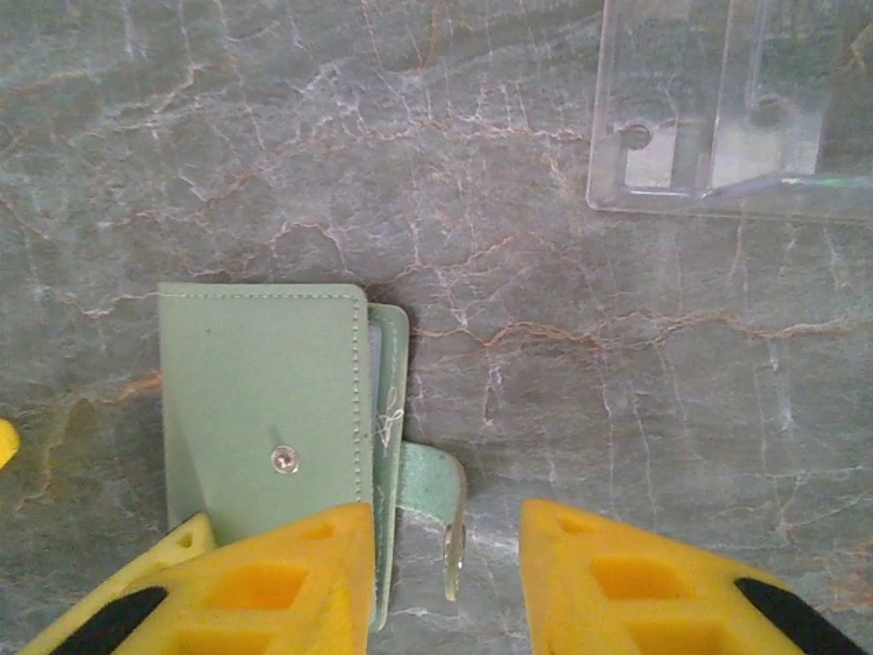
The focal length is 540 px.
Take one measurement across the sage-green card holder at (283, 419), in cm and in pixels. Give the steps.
Physical size ~ 8.8 cm
Opposite edges: (165, 459), (436, 449)
Apparent size = sqrt((436 - 165)**2 + (459 - 449)**2) = 271 px
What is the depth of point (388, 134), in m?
0.16
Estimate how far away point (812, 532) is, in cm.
14.0
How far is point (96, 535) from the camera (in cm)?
20.0
